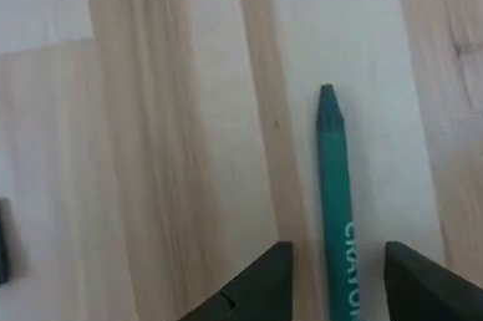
In tool coordinates, the vertical delta from the gripper's pointing axis to the green crayon is 3 mm up.
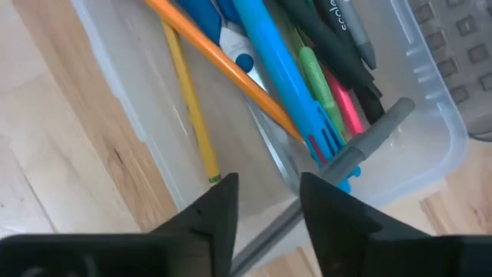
In tool coordinates, the vertical delta from the gripper's pointing axis to the supply box at (430, 115) is 17 mm up.
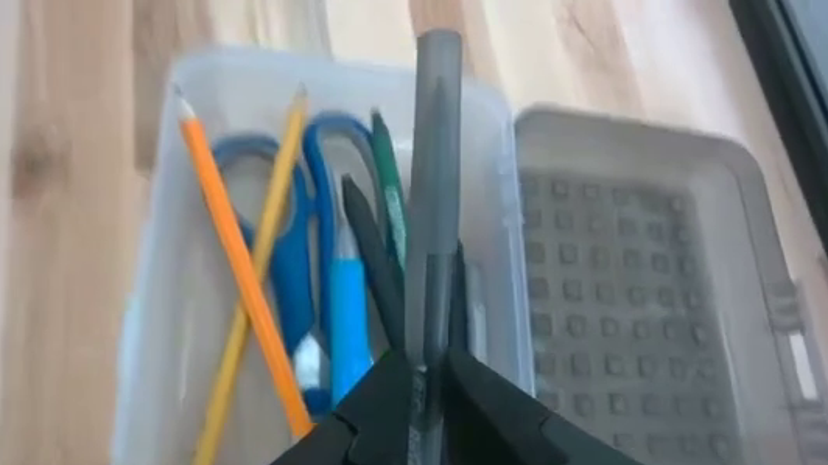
In tool coordinates, the vertical delta from the gripper's pointing axis to the box at (173, 234) is 4 mm up.
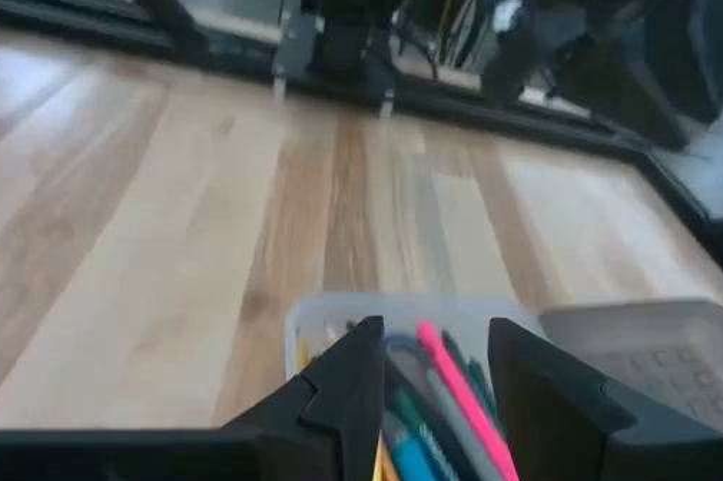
In tool coordinates, the vertical delta from the gripper's pointing axis to the pens at (435, 410) is 84 mm down.
